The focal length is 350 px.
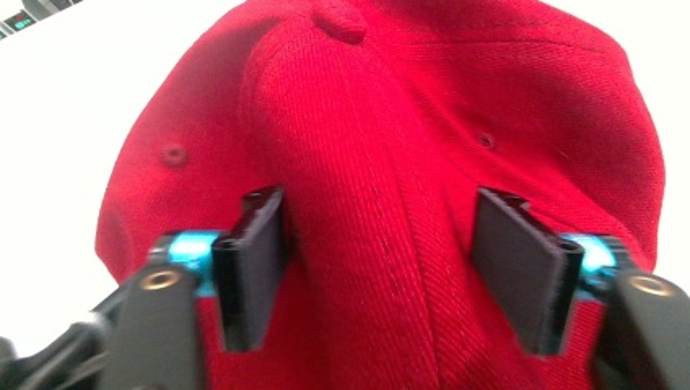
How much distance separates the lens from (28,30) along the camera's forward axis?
0.26 m

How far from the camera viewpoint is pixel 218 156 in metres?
0.12

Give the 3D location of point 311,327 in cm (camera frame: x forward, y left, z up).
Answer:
(10.1, 1.0, -3.8)

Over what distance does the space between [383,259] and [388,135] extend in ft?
0.11

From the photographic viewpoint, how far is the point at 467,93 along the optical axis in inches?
5.22

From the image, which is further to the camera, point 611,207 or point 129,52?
point 129,52

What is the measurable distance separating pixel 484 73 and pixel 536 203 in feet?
0.17

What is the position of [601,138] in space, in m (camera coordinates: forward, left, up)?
(0.115, -0.084, 0.018)

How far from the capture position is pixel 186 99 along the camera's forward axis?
0.392ft

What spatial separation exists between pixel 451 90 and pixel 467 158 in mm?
27

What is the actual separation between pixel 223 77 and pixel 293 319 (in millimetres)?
79

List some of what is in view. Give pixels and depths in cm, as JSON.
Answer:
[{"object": "button", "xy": [340, 21], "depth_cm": 10.2}]

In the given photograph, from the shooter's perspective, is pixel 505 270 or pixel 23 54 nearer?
pixel 505 270

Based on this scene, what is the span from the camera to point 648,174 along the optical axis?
0.11 m

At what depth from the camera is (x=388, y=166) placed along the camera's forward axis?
90 millimetres

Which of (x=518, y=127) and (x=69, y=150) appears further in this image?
(x=69, y=150)

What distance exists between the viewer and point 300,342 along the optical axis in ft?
0.33

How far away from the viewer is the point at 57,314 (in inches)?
6.38
